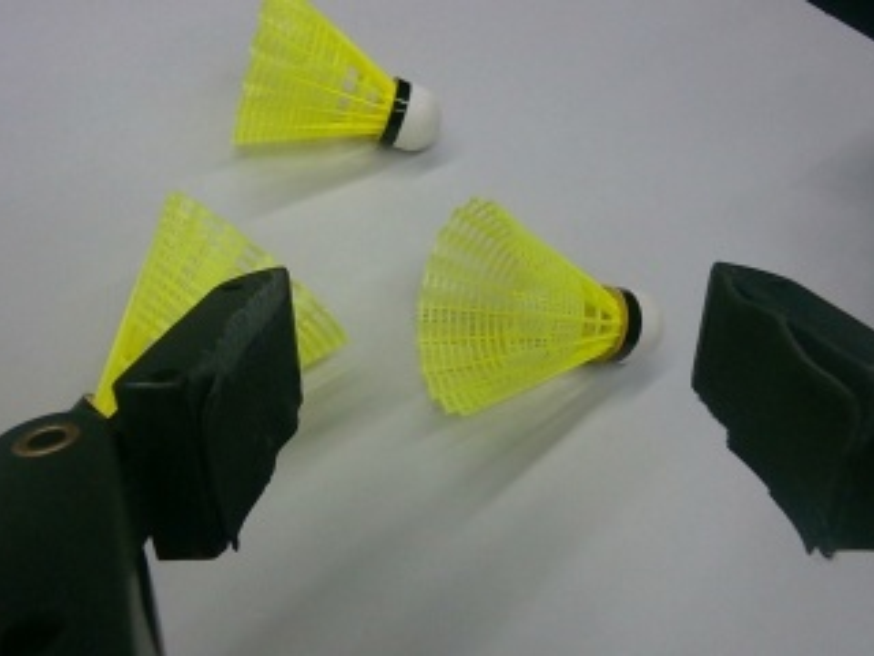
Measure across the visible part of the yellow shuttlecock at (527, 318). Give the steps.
Physical size ≈ 5.5 cm
Endpoints: (468, 414), (564, 261)
Size in pixels = sqrt((564 - 468)^2 + (414 - 261)^2) = 181 px
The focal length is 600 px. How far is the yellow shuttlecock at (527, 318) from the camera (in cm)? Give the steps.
Depth = focal length * physical size / size in pixels = 600 * 5.5 / 181 = 18.2 cm
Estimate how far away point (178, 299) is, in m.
0.147
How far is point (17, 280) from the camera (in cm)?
19.8
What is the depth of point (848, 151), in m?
0.319
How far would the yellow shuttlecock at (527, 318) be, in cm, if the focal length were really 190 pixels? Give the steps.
Depth = focal length * physical size / size in pixels = 190 * 5.5 / 181 = 5.8 cm
